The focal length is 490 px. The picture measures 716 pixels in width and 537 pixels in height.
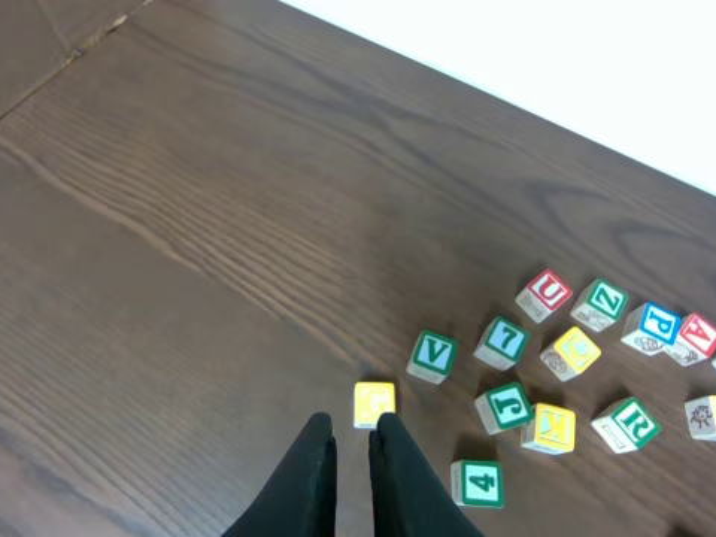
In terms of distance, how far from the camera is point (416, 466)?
7.1 cm

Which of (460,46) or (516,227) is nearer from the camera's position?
(516,227)

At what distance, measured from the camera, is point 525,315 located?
1.445 ft

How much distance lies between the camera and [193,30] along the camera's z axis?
576mm

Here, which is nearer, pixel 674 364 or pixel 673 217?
pixel 674 364

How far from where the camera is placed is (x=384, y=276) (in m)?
0.449

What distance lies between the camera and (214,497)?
0.361m

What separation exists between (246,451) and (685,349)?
373 millimetres

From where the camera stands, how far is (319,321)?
42.6 centimetres

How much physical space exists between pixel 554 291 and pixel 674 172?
23.1cm

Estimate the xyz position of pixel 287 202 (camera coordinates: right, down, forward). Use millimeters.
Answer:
(-70, -65, 478)

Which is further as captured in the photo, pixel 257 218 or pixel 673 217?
pixel 673 217

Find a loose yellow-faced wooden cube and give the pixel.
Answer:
(376, 403)

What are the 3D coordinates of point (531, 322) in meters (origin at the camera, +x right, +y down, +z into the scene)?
(0.156, 0.049, 0.437)

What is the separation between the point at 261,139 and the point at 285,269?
0.156 metres

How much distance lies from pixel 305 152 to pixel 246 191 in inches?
2.97

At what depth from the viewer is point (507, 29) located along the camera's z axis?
492mm

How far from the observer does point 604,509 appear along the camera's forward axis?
1.226 feet
